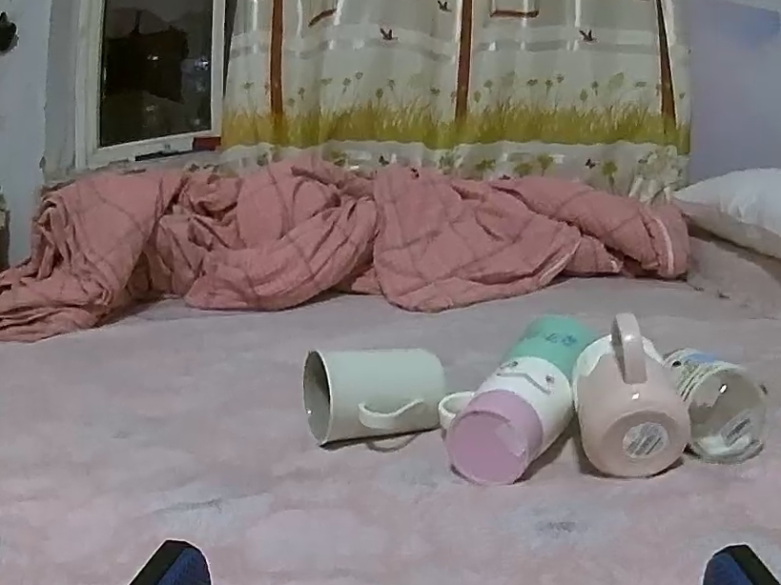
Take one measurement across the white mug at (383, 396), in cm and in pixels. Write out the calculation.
True size ≈ 13.1 cm
Opposite edges: (303, 398), (444, 396)
Size in the image = √((444 − 303)² + (398 − 396)²) = 141 px
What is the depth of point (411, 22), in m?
1.30
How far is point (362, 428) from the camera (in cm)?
48.7
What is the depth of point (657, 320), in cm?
91.4
